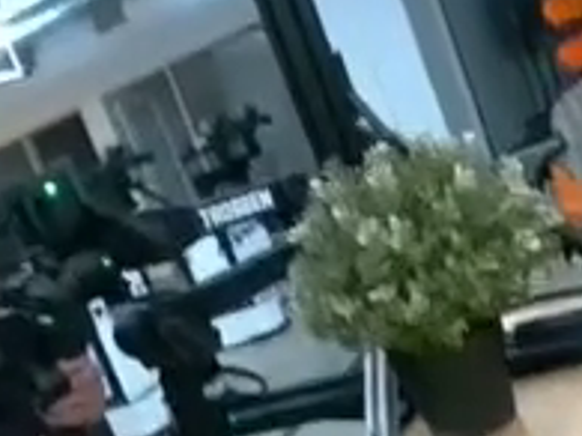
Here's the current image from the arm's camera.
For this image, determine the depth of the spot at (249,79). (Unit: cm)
498.9 cm
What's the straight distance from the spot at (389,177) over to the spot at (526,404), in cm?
20.4 cm
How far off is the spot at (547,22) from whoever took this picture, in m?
2.772 m
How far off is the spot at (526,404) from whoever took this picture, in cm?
71.8 cm
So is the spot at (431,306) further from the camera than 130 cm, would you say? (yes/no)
no
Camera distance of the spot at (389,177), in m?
0.675 m
